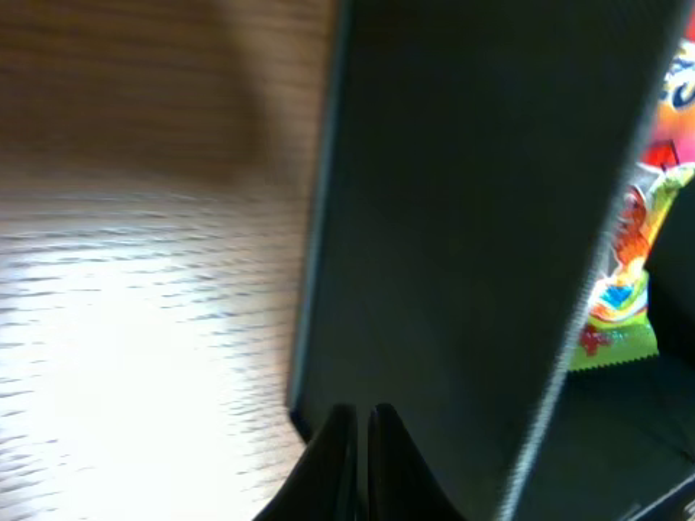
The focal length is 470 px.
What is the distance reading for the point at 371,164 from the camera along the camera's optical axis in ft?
0.36

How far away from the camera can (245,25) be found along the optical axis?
10.5cm

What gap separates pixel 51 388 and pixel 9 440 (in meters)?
0.02

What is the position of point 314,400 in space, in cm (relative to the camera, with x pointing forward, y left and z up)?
(14.4, 1.0, -4.3)

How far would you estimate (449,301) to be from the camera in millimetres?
91

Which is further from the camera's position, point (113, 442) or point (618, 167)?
point (113, 442)

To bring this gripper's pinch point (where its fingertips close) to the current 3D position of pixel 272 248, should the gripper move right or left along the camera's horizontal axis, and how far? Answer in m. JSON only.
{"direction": "left", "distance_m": 0.022}

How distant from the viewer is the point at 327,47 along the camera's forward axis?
11.6cm

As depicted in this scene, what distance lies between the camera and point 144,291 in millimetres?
118

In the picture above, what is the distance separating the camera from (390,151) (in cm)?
10.4

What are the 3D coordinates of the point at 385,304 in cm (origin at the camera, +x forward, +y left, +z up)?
(11.0, -0.9, -1.0)

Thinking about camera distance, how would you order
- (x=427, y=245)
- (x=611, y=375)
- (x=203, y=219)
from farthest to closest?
1. (x=611, y=375)
2. (x=203, y=219)
3. (x=427, y=245)

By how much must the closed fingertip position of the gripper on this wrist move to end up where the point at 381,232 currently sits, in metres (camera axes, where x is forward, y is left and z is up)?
(0.014, -0.006, 0.040)

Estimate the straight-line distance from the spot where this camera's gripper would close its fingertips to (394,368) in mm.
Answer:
18

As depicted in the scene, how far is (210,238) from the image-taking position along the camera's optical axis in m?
0.12

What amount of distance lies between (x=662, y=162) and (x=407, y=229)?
103mm

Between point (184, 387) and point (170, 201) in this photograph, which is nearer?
point (170, 201)

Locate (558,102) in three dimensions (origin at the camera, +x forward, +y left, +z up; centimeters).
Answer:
(6.8, -3.1, 2.3)

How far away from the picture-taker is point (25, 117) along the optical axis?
9.2 cm

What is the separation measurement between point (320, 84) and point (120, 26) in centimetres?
4.6

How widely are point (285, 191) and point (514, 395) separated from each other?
0.08 meters

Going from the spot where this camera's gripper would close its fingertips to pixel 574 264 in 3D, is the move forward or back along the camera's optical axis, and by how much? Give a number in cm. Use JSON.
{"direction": "back", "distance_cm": 2.7}

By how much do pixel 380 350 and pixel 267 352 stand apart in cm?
4.6

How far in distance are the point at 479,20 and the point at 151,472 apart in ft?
0.48

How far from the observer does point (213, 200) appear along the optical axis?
0.12 meters

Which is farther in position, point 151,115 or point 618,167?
point 151,115

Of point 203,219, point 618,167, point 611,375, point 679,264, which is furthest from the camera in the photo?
point 679,264
